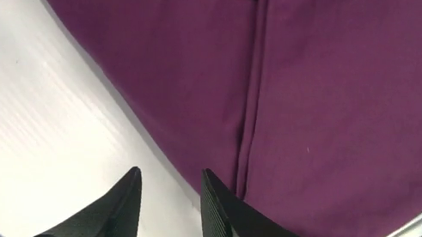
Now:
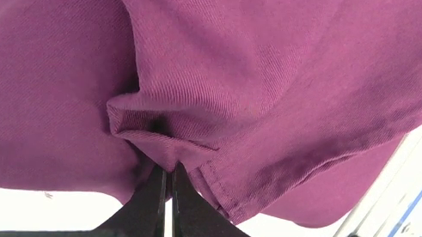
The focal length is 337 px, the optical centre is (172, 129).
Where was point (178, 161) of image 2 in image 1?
moved
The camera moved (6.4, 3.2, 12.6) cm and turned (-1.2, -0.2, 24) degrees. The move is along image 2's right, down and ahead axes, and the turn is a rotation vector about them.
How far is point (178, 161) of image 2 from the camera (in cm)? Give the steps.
Same point in image 1: it moved, so can't triangulate
Depth ≈ 13.9 cm
